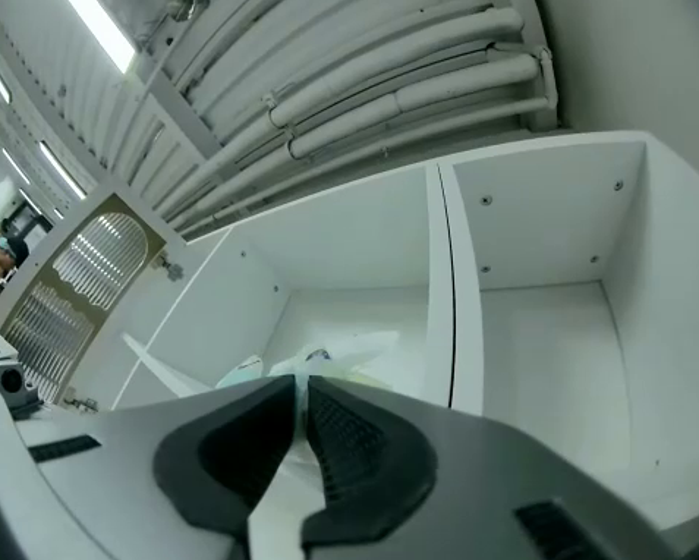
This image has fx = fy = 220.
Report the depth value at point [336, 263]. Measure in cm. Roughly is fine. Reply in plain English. Looks like 45 cm.
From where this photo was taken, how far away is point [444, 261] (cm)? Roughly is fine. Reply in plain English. Roughly 16 cm from the viewpoint.
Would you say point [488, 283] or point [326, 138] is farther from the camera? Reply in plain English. My answer is point [326, 138].
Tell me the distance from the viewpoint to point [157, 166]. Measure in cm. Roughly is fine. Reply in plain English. Depth: 152 cm.
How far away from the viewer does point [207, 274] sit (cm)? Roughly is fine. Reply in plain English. Approximately 38 cm.
